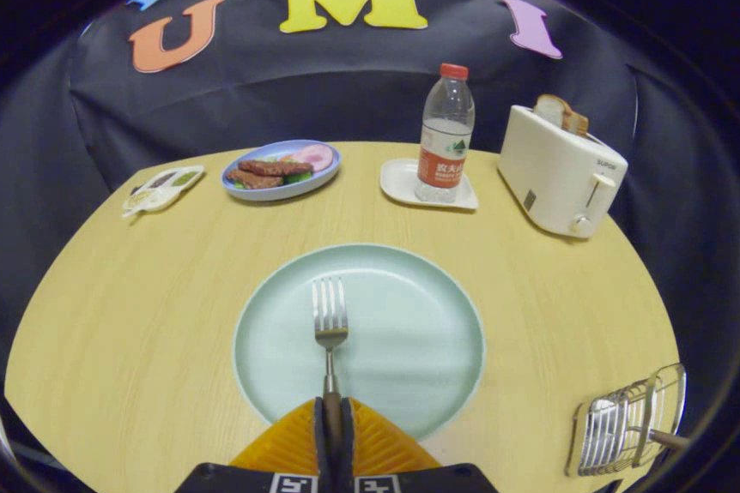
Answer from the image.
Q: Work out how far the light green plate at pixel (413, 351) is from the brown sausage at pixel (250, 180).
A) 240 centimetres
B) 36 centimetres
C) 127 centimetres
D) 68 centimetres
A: B) 36 centimetres
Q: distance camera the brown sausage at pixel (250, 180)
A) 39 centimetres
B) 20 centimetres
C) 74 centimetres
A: A) 39 centimetres
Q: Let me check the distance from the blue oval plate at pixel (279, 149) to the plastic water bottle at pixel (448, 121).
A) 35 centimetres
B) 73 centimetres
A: A) 35 centimetres
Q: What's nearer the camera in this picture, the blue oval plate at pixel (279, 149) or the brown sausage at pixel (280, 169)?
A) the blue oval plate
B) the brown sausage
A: B) the brown sausage
